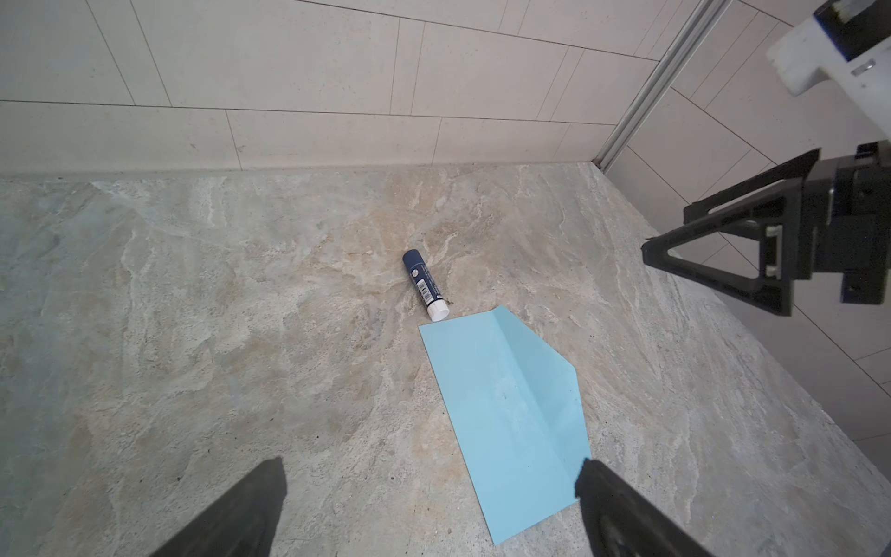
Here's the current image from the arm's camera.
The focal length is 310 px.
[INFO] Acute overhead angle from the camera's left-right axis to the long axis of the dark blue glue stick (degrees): 61
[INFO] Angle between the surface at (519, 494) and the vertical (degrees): 90
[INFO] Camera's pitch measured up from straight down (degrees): 42
